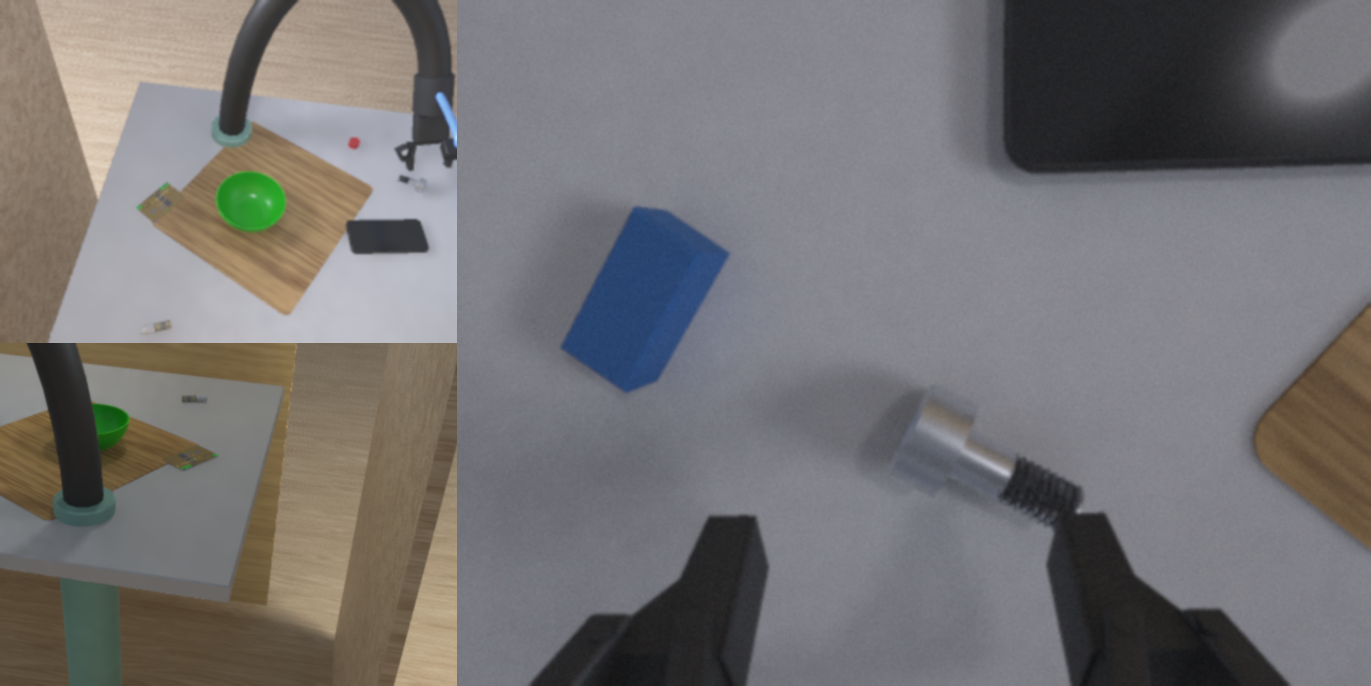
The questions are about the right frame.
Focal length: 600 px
depth to the block at [643, 298]: 179 millimeters
distance the bolt at [978, 462] to the block at [643, 298]: 109 millimeters
depth to the bolt at [978, 462]: 171 millimeters
measured depth of the phone at [1185, 84]: 161 millimeters
nearer of the spot at pixel [601, 391] and the spot at pixel [984, 162]: The spot at pixel [984, 162]
the spot at pixel [505, 478] depth from viewpoint: 219 millimeters
the spot at pixel [866, 58] distance from viewpoint: 180 millimeters
the spot at pixel [917, 161] depth (from camera): 183 millimeters
